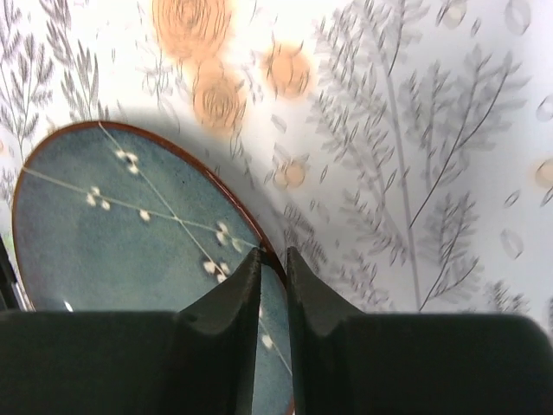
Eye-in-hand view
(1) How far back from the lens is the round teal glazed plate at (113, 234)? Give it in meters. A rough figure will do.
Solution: 0.22 metres
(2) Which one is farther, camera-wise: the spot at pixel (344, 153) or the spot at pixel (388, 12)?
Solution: the spot at pixel (344, 153)
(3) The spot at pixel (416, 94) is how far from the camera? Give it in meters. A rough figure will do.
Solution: 0.13 metres
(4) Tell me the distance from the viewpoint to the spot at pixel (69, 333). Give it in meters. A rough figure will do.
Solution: 0.03 metres
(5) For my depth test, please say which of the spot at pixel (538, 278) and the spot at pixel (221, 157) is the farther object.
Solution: the spot at pixel (221, 157)
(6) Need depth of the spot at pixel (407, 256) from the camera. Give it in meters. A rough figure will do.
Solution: 0.15 metres
